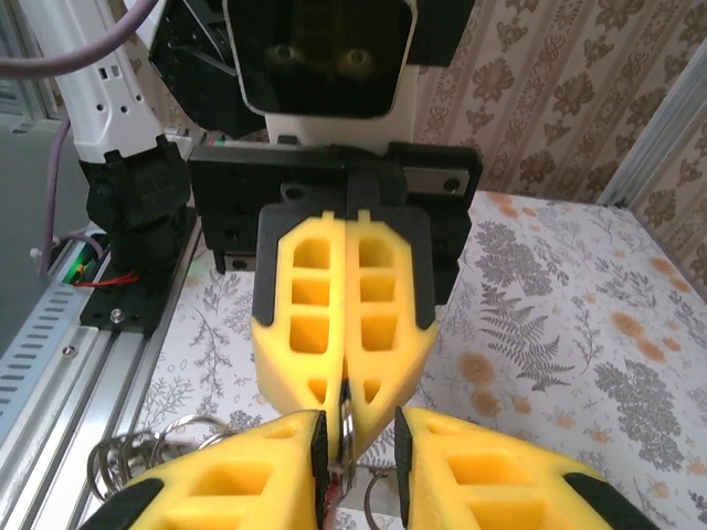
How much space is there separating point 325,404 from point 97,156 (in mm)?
353

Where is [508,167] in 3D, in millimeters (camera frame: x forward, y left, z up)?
(796, -281, 180)

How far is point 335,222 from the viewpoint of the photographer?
5.12 inches

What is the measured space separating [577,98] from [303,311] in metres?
0.761

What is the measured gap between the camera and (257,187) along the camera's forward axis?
0.145 m

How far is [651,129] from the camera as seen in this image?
73.9 centimetres

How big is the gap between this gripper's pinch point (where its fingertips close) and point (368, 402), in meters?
0.020

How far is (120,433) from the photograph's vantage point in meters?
0.352

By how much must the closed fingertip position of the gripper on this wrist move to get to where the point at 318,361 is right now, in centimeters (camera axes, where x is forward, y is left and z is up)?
(1.8, 1.1, 1.1)

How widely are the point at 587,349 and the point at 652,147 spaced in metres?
0.466

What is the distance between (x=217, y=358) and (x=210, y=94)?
0.269 metres

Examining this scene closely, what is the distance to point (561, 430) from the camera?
422 mm

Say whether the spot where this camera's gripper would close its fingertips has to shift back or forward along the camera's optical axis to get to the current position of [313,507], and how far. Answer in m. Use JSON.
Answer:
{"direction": "back", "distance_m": 0.024}

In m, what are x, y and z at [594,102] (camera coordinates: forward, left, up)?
(0.715, -0.399, 0.272)

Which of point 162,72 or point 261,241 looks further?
point 162,72

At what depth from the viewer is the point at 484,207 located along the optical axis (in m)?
0.695

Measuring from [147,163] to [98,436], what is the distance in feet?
0.774

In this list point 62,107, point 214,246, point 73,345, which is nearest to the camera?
point 214,246

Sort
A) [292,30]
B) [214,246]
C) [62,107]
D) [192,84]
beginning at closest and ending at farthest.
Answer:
1. [292,30]
2. [214,246]
3. [192,84]
4. [62,107]

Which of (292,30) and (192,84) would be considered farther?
(192,84)

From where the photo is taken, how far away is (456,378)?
1.463 ft

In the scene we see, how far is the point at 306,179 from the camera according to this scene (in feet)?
0.471

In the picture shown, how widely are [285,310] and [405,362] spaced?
3.5 centimetres

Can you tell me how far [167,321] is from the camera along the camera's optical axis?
44.1cm

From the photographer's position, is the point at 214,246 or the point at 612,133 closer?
the point at 214,246

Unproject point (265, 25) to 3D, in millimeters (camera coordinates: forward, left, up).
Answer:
(109, 23, 61)

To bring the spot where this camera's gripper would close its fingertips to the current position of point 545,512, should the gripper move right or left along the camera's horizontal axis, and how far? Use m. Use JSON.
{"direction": "right", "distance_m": 0.024}
